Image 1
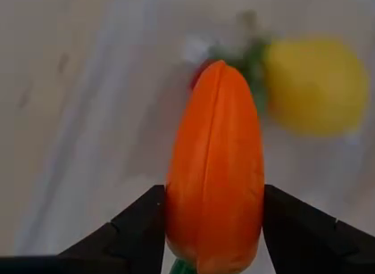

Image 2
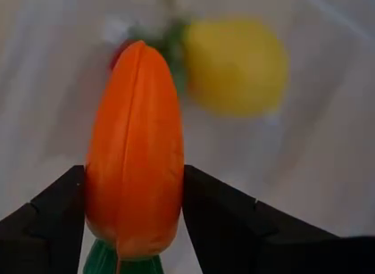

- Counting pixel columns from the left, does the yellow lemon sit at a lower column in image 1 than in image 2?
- No
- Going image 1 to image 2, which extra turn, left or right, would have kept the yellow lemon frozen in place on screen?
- Left
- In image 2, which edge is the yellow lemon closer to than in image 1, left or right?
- Left
